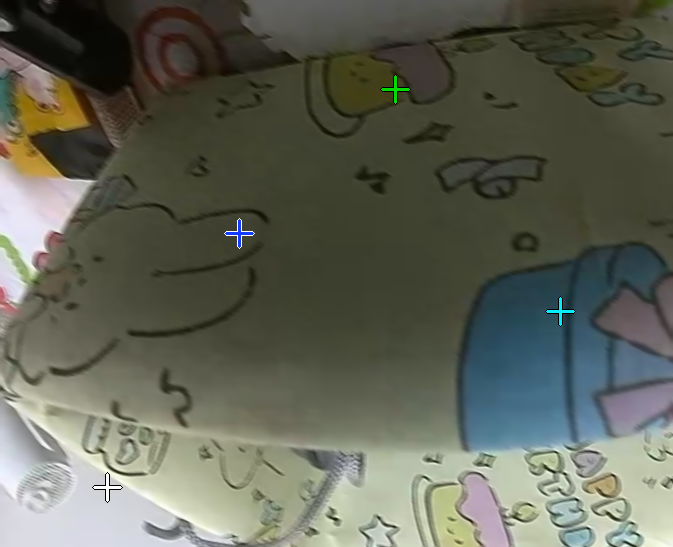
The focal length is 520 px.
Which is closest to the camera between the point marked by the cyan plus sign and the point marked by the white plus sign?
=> The point marked by the cyan plus sign.
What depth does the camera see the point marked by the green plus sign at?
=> About 0.093 metres.
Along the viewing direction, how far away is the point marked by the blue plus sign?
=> About 0.077 metres.
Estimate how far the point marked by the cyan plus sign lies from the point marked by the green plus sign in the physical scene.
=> About 0.060 metres.
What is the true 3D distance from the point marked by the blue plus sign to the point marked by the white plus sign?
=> About 0.745 metres.
